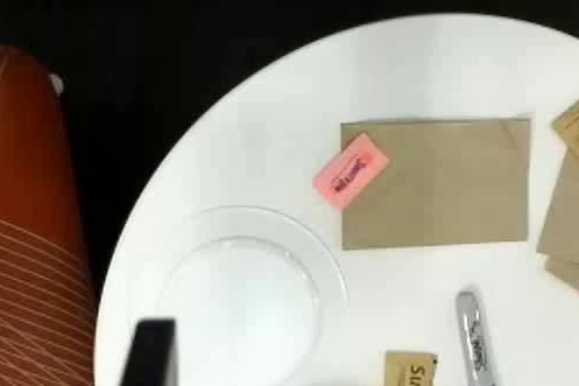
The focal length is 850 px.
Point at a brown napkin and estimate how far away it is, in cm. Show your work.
Pixel: (447, 197)
Edges: (369, 185), (527, 182)
Apparent span = √((527 - 369)² + (185 - 182)²) = 158 px
Real span ≈ 13.5 cm
Depth = focal length · real span / apparent span = 850 · 13.5 / 158 = 72.6 cm
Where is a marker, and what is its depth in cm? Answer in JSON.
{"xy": [467, 308], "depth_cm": 73.5}
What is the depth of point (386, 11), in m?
1.365
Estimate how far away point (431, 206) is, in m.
0.720
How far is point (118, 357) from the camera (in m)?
0.723
